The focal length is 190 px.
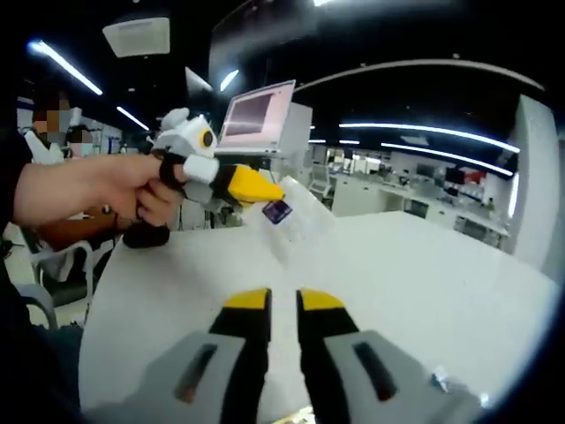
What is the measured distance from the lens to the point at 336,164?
486.0 cm

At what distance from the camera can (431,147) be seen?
144.90 inches

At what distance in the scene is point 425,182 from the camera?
379.5cm

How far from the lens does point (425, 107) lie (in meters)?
2.46

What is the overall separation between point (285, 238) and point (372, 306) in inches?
6.53

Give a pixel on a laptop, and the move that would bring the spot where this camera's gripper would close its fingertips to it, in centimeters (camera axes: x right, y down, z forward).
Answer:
[259, 115], offset (-8.9, -37.6, 44.3)

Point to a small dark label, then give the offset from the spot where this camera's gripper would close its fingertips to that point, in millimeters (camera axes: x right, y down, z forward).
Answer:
[278,211], offset (-14, -54, 37)

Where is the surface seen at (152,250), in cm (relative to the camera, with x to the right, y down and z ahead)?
(-23.0, 7.3, 26.5)

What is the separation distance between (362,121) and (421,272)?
5098 millimetres

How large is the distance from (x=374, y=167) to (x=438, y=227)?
14.751 feet

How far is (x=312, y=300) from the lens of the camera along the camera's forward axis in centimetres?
9.5

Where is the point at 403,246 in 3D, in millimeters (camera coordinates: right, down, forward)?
(322, 99, 406)

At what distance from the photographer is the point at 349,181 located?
2759 mm

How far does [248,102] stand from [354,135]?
499.4 cm

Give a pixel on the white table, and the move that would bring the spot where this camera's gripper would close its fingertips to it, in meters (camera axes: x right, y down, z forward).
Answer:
[424, 283], offset (0.250, 0.080, 0.119)

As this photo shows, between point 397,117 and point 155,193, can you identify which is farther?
point 397,117

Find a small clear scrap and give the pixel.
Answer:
(439,381)

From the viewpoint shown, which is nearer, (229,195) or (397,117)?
(229,195)

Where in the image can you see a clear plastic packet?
[305,215]

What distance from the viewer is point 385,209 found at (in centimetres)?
252.5

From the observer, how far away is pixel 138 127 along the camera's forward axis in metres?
4.01
